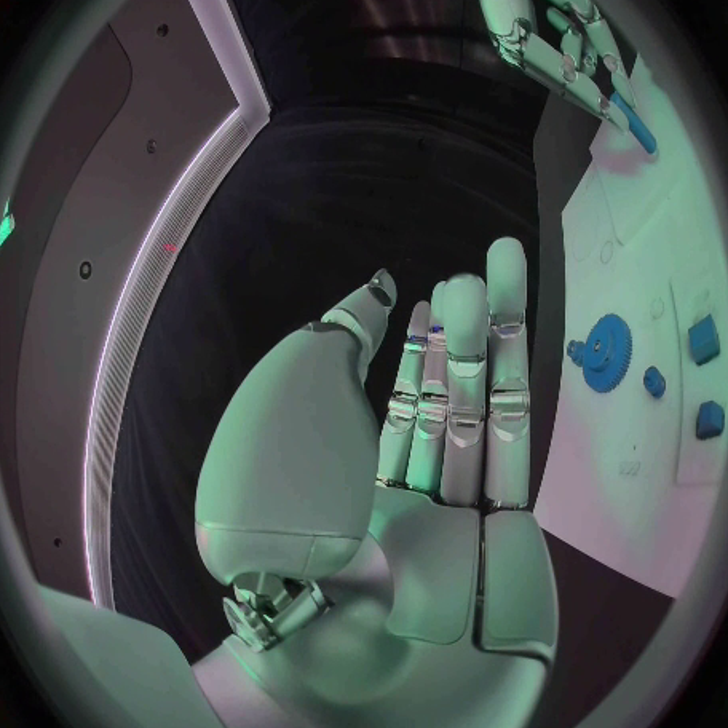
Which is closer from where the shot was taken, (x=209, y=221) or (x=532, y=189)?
(x=532, y=189)

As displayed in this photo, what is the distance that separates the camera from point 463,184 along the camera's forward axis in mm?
668

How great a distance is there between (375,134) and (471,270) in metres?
0.728

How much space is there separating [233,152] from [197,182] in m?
0.318

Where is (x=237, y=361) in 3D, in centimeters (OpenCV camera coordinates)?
(-46.0, -0.6, 71.1)

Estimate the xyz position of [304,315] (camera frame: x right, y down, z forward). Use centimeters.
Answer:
(-19.4, -12.6, 68.3)

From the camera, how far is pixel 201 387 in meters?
0.729

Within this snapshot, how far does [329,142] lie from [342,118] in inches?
7.93

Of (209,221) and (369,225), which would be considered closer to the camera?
(369,225)

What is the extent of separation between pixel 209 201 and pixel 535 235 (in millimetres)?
1716

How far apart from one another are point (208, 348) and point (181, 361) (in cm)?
20.5

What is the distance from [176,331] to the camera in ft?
2.750

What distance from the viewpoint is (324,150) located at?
0.859 metres

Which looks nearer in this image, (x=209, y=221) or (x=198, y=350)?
(x=198, y=350)

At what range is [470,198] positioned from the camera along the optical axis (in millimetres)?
652

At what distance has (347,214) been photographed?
2.412ft

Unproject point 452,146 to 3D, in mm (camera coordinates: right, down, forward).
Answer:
(386, -758, 715)

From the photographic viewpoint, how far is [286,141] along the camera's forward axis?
0.969 m

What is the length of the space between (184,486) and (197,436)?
0.200m

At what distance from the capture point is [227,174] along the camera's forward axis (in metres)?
1.055

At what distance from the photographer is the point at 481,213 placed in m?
0.632
